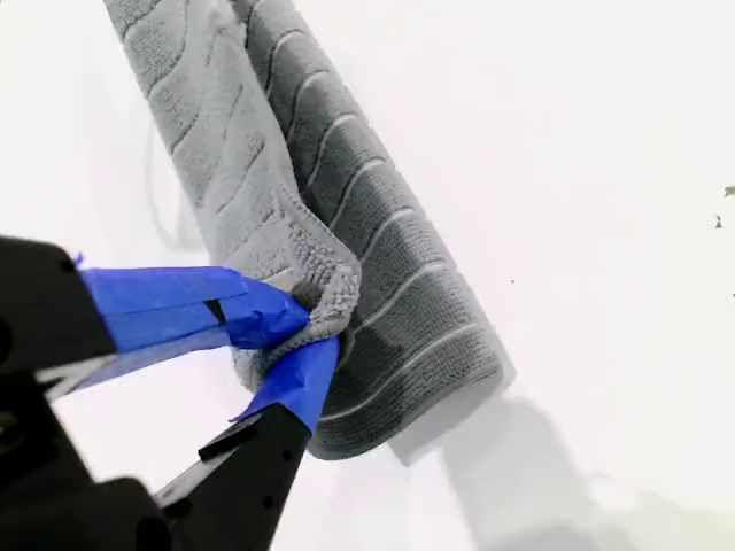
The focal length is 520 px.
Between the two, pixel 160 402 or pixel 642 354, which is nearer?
pixel 642 354

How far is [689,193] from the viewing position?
15.2 centimetres

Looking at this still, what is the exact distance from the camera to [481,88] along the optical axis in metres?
0.19

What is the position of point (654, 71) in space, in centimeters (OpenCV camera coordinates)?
(8.5, -6.1, 15.7)

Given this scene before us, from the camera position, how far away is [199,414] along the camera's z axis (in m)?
0.29

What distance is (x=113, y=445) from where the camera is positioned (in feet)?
1.16

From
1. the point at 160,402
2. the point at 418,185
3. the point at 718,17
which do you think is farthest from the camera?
the point at 160,402

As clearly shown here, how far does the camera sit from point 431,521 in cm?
20.5

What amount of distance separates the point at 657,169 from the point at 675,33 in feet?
0.13

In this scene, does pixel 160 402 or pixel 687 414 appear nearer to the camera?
pixel 687 414

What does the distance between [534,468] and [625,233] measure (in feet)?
0.28

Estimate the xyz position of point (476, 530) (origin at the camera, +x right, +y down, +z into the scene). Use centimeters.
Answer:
(3.9, 9.5, 19.4)

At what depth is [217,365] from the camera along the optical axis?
282mm

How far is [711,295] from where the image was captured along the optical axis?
0.15 meters

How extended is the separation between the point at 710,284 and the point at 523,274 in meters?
0.06

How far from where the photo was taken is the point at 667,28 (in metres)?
0.15

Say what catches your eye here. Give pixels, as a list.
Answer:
- towel (380, 264)
